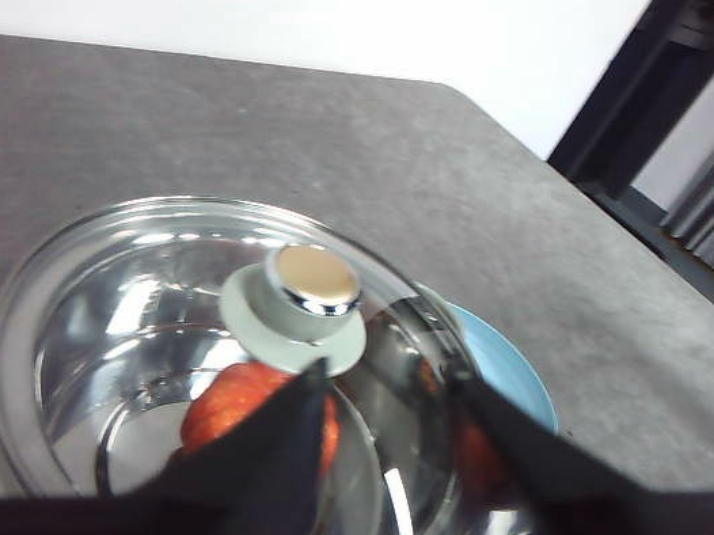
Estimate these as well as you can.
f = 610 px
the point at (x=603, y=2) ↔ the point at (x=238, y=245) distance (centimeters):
116.5
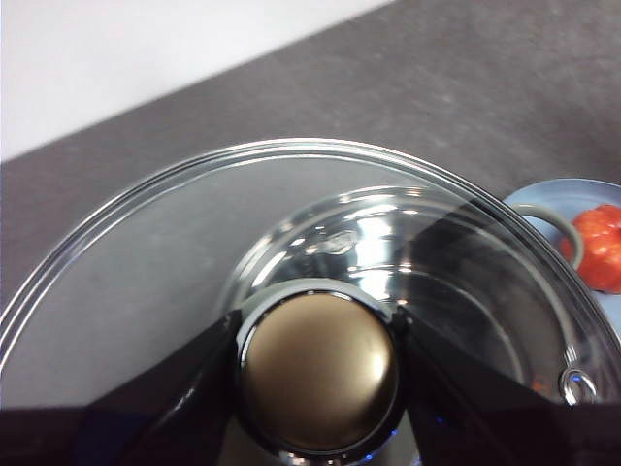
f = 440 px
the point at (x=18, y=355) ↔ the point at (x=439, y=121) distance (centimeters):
54.3
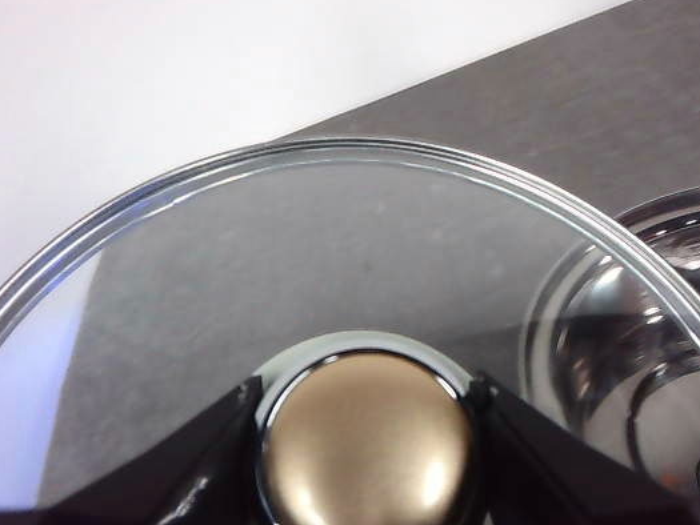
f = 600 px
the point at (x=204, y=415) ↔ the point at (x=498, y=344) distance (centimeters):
41.0
